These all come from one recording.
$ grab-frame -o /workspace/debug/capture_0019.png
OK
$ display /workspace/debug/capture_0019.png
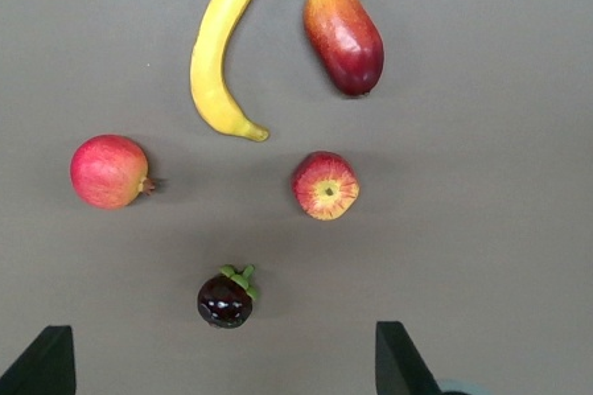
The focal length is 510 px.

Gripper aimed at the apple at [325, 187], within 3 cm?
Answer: nope
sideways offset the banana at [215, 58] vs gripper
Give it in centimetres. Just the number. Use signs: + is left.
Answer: 3.5
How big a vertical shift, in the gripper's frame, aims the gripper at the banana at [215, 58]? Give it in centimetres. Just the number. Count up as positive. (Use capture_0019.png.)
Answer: 11.4
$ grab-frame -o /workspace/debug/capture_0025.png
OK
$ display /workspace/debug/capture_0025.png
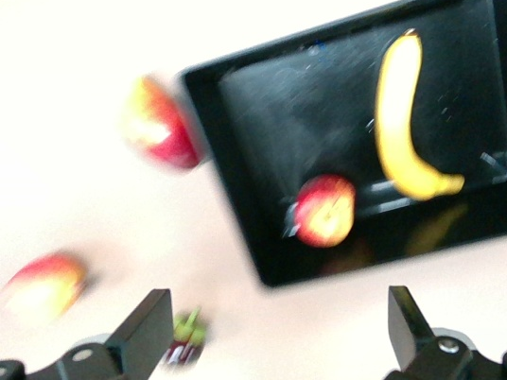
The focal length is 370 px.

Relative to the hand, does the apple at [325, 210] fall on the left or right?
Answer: right
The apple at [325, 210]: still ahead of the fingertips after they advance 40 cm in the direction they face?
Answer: nope
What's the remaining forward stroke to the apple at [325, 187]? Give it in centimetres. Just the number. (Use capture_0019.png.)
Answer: 34.7
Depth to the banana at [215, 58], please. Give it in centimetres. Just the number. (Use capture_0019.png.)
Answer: 51.7
